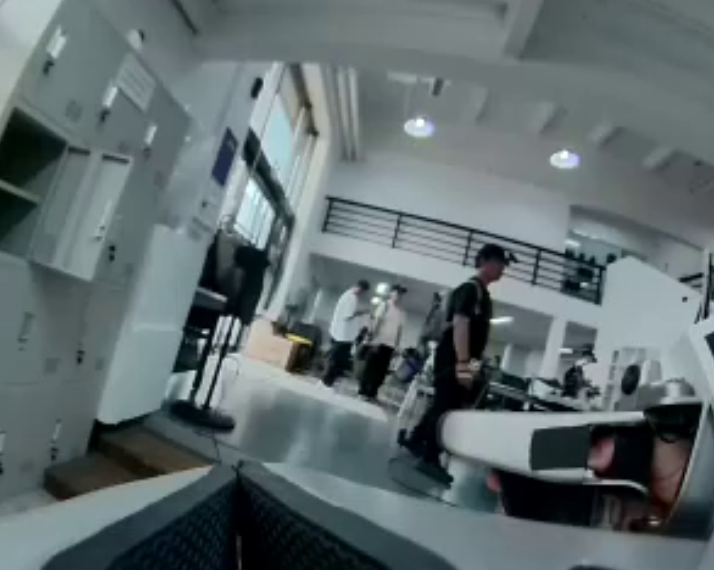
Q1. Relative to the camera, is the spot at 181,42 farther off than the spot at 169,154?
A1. Yes.

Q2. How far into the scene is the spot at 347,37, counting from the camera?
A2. 2.00 m.

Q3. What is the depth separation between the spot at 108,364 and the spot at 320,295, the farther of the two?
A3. 4.50 m.

